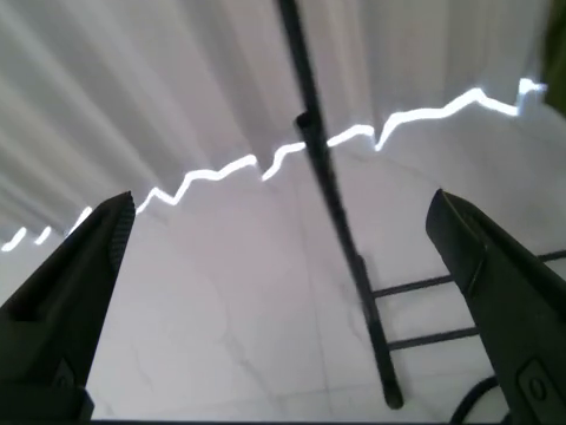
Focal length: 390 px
Question: Is the surface at (122, 113) more than 3000 mm from where the picture was taken? Answer in JSON.
Answer: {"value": false}

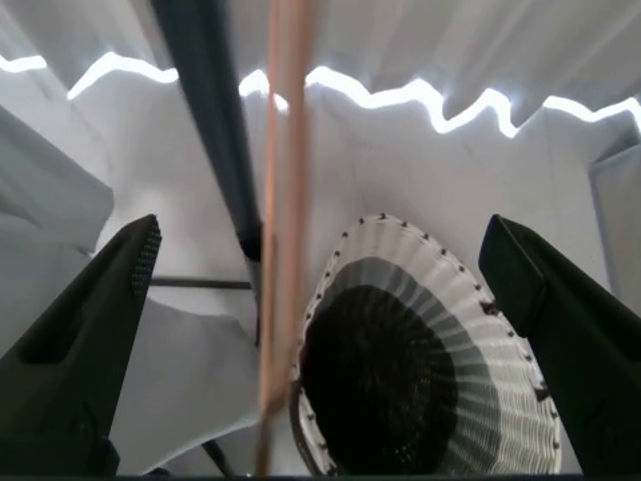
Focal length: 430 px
Question: Is the surface at (343, 52) more than 2000 mm from where the picture was taken? Answer in JSON.
Answer: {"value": false}

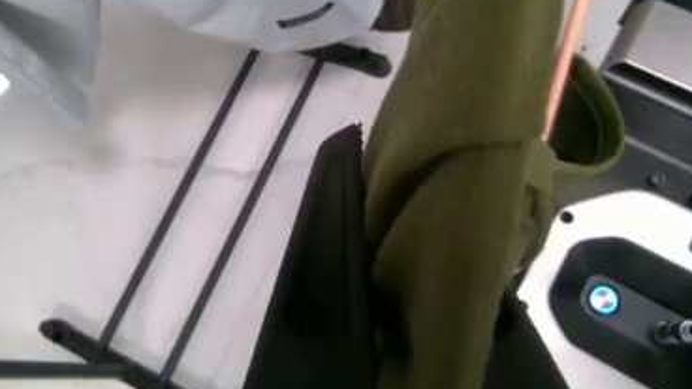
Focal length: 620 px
Question: Is the surface at (51, 213) more than 2000 mm from where the picture was taken? Answer in JSON.
Answer: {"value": false}

